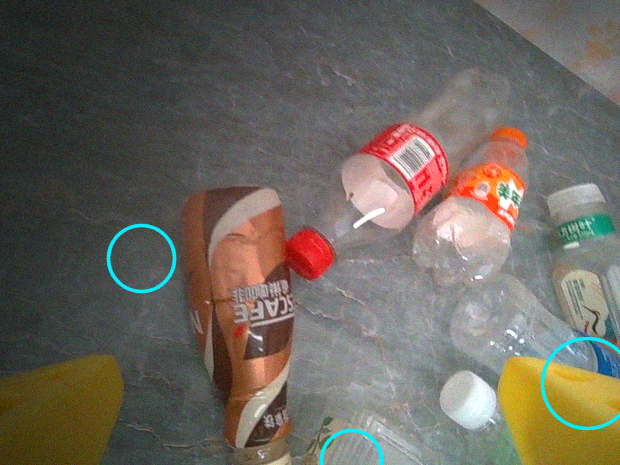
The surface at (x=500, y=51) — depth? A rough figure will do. 424 mm
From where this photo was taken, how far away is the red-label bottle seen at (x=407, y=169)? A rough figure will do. 246 mm
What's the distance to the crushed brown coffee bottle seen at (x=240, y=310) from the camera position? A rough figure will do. 192 mm
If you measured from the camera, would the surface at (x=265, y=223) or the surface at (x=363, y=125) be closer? the surface at (x=265, y=223)
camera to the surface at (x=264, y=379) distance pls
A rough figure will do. 196 mm
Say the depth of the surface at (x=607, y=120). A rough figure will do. 449 mm
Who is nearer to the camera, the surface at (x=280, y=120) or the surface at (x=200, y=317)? the surface at (x=200, y=317)
